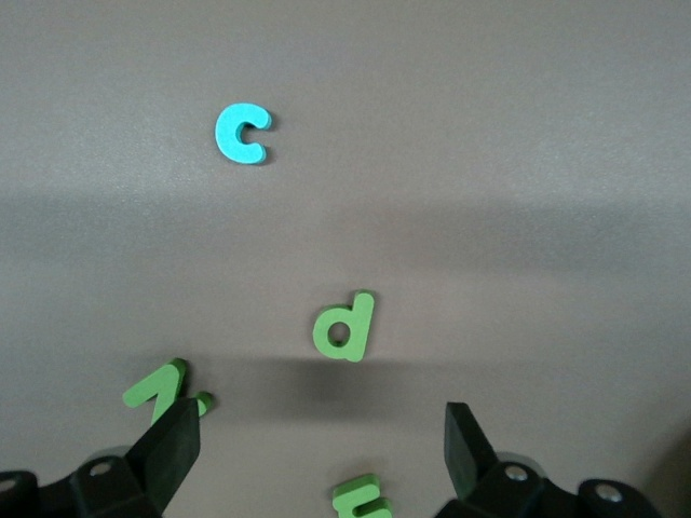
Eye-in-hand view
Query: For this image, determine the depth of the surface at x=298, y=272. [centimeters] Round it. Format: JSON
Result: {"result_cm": 19}
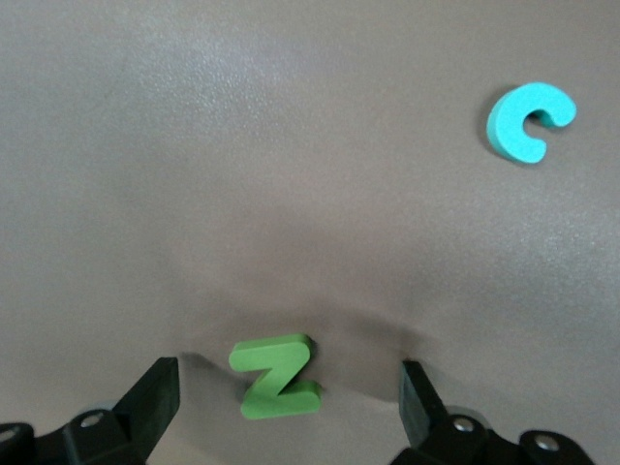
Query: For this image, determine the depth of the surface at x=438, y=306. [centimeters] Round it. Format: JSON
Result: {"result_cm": 14}
